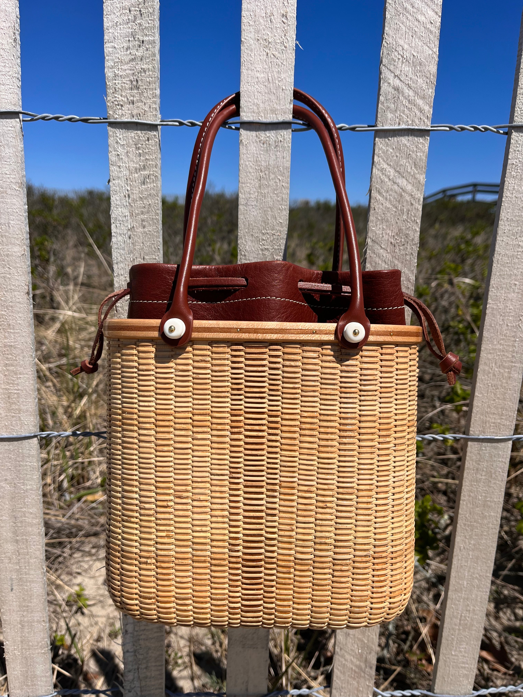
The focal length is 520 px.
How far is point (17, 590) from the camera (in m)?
0.474
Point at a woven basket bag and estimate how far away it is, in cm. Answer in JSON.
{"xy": [261, 440], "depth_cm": 36.4}
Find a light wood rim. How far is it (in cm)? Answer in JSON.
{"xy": [259, 330], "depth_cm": 35.1}
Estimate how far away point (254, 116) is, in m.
0.406
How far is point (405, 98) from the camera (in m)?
0.407
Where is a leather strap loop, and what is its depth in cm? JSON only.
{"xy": [196, 205], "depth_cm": 36.4}
